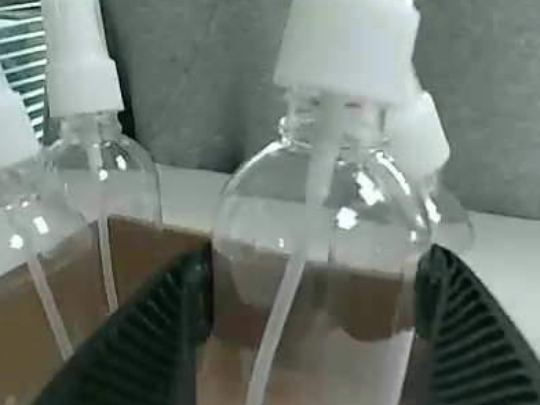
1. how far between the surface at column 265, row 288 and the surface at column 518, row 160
Approx. 326 mm
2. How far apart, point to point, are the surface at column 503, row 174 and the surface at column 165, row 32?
Approx. 263 mm
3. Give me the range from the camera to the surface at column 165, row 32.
Approx. 463 mm
